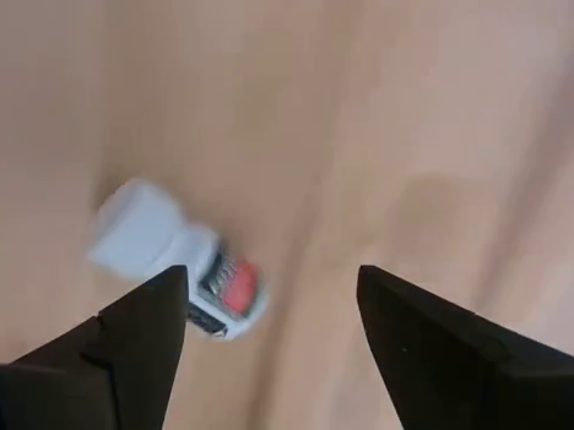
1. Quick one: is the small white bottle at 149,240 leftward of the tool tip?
Yes
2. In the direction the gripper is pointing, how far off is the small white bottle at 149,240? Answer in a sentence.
Along the tool axis, the small white bottle at 149,240 sits beyond the tool tip by 4.5 cm.
